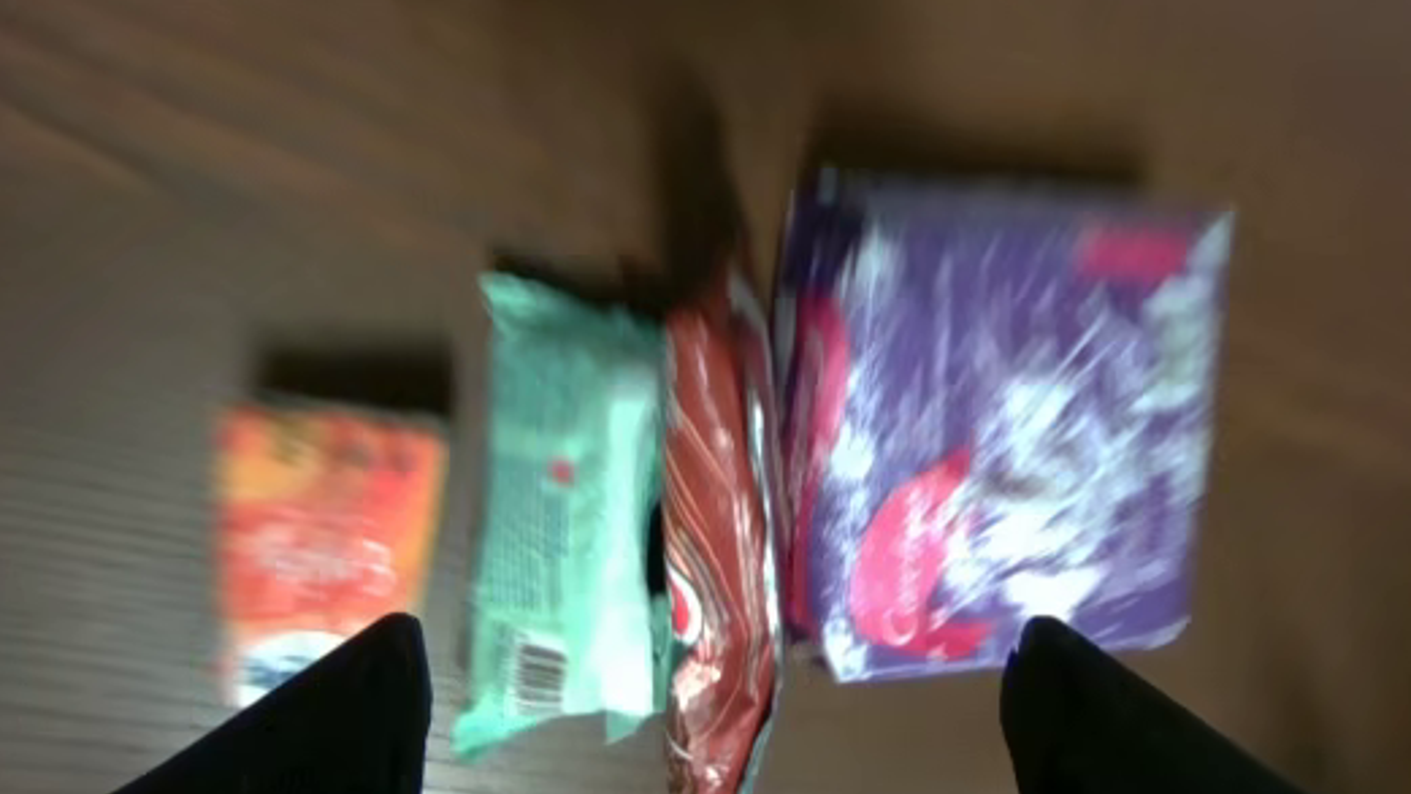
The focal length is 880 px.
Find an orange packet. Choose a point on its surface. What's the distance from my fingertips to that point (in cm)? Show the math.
Where the fingertips would meet: at (708, 666), depth ≈ 9.5 cm
Orange packet: at (326, 472), depth ≈ 20.6 cm
Forward = object depth - fingertip depth = 20.6 - 9.5 = 11.1 cm
Right of the fingertips ≈ -9.1 cm
Down from the fingertips ≈ -0.6 cm
Total distance = √(forward² + right² + down²) = √(11.1² + (-9.1)² + (-0.6)²) = 14.4 cm
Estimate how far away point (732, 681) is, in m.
0.226
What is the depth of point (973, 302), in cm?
22.1
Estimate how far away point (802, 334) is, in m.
0.228
